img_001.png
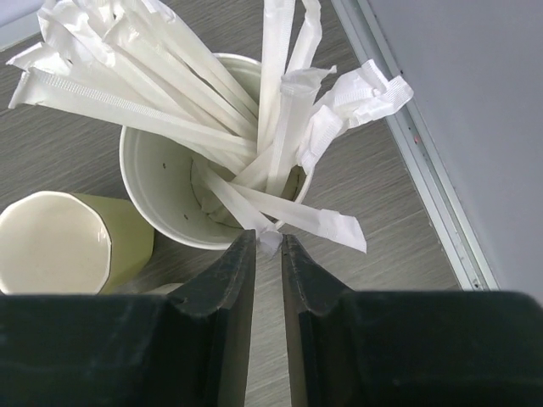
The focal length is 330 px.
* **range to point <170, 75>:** 6.3 in
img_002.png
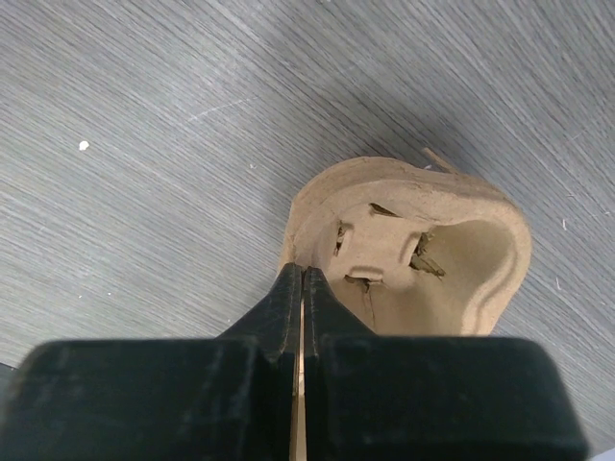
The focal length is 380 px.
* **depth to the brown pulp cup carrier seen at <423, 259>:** 7.6 in
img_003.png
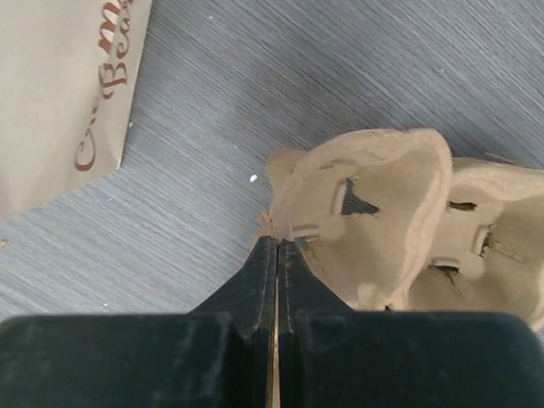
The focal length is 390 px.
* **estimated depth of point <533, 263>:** 8.0 in
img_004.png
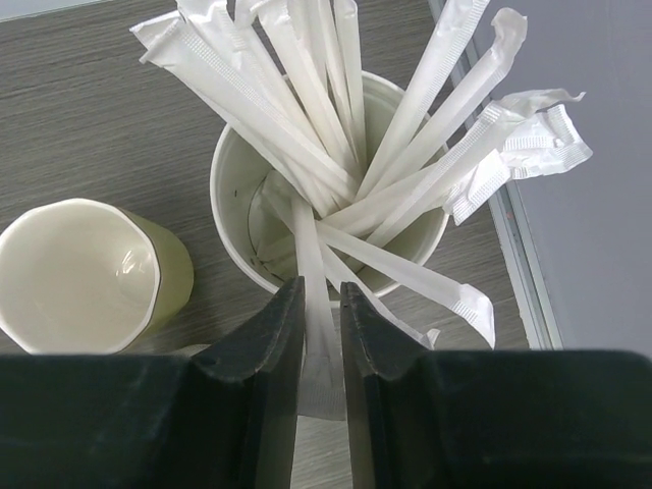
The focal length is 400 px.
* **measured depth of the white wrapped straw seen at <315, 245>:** 7.3 in
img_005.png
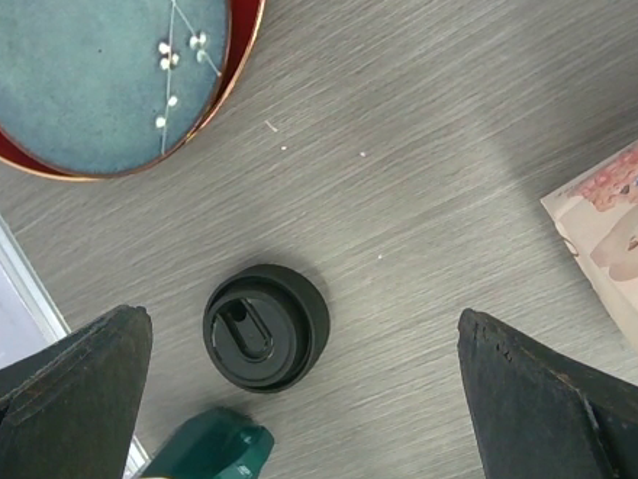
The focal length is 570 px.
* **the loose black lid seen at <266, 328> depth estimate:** 15.4 in
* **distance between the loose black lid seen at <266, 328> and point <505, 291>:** 6.6 in
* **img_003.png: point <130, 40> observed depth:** 7.9 in
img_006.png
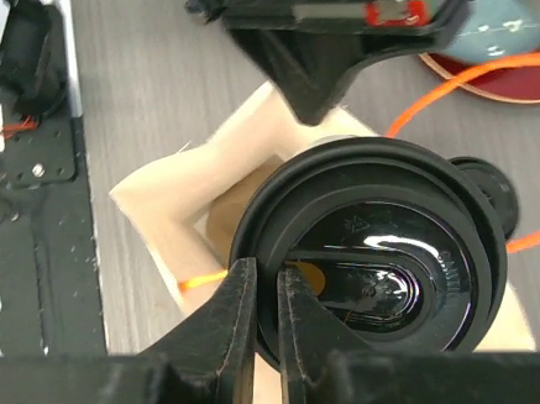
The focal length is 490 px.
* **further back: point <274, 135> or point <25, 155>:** point <25, 155>
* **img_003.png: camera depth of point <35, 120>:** 5.4 in
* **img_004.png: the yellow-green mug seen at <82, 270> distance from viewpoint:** 10.1 in
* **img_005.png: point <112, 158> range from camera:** 15.8 in
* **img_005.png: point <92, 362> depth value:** 4.3 in
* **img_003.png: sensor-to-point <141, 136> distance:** 9.4 in
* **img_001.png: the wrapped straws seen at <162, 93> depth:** 6.3 in
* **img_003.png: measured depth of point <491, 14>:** 8.8 in
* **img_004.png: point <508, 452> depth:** 1.2 in
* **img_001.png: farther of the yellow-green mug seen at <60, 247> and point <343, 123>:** the yellow-green mug seen at <60, 247>
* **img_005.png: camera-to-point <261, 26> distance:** 15.1 in
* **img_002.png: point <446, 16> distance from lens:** 6.3 in
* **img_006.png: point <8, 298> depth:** 19.1 in
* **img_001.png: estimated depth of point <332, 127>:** 5.5 in
